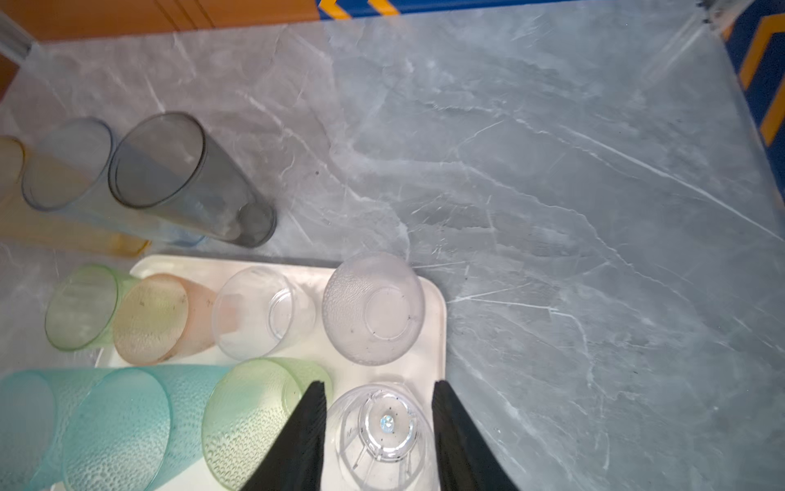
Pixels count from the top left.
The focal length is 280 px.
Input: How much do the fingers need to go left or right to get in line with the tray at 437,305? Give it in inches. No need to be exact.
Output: Should be 2 inches to the right.
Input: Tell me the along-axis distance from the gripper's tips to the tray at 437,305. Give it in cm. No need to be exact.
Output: Estimated 16 centimetres.
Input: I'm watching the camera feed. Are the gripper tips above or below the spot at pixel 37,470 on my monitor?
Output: The gripper tips appear above the spot at pixel 37,470 in the image.
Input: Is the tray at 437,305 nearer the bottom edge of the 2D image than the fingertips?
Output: No.
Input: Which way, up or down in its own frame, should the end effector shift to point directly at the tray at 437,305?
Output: Move down.
